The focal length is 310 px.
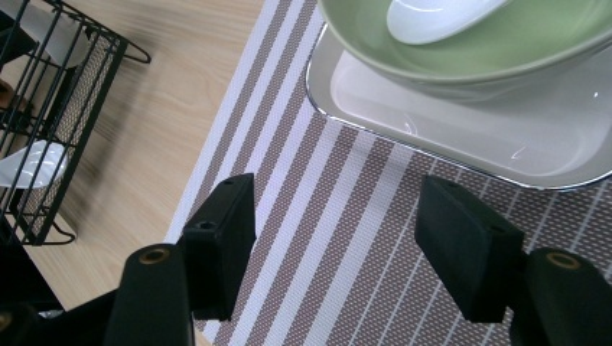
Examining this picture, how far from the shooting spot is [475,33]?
0.149 metres

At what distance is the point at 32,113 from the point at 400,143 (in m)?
0.481

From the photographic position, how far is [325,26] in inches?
7.19

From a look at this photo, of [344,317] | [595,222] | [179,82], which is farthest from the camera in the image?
[179,82]

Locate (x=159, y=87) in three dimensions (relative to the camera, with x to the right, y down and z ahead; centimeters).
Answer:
(-13.4, -7.9, 28.7)

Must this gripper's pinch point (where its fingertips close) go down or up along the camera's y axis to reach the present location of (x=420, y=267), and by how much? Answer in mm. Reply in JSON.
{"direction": "down", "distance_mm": 40}

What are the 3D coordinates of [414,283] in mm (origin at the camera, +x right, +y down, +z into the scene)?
(54, 55, 155)

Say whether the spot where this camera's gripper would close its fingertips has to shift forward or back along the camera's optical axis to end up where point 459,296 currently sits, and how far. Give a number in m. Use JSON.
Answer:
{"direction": "back", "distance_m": 0.035}

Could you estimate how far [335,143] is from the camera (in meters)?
0.190

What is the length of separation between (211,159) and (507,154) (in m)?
0.190

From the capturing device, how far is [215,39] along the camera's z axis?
0.260 metres

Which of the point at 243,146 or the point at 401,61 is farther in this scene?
the point at 243,146

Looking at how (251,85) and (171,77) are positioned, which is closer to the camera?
(251,85)

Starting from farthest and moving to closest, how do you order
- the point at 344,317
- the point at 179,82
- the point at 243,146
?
1. the point at 179,82
2. the point at 243,146
3. the point at 344,317

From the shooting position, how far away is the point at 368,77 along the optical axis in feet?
0.604

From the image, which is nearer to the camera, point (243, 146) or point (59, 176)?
point (243, 146)

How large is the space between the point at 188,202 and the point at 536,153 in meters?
0.222

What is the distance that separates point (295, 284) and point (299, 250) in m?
0.020

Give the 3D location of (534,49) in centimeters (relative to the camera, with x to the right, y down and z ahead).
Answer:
(10.0, -5.4, 13.6)

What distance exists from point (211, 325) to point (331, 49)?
0.647 ft

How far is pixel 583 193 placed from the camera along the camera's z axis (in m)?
0.130

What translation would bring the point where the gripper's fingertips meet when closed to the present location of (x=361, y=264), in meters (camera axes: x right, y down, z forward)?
(0.021, 0.043, 0.057)

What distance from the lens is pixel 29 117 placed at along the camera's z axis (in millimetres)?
401

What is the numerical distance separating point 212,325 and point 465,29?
0.227m

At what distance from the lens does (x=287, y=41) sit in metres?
0.222

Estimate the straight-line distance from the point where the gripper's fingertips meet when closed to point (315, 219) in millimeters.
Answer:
79

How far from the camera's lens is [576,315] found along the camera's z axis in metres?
0.051
